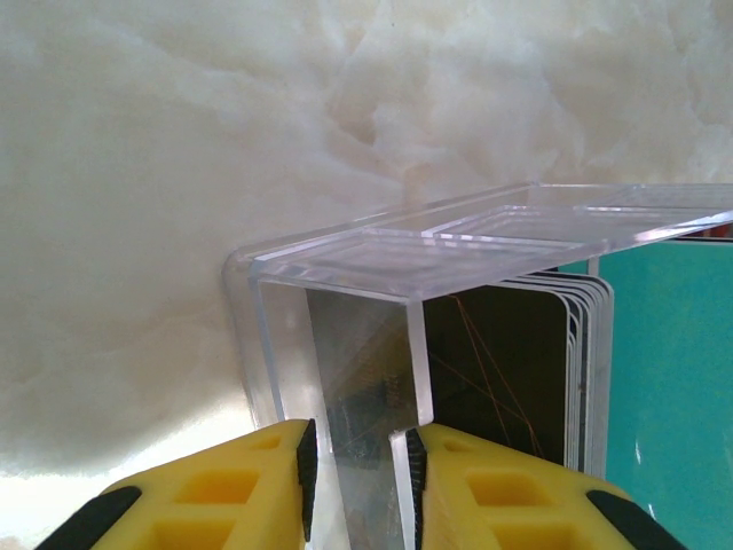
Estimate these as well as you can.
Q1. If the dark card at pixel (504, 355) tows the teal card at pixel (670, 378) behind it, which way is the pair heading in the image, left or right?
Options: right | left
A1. left

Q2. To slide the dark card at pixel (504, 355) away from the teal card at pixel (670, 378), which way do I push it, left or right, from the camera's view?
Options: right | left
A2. left

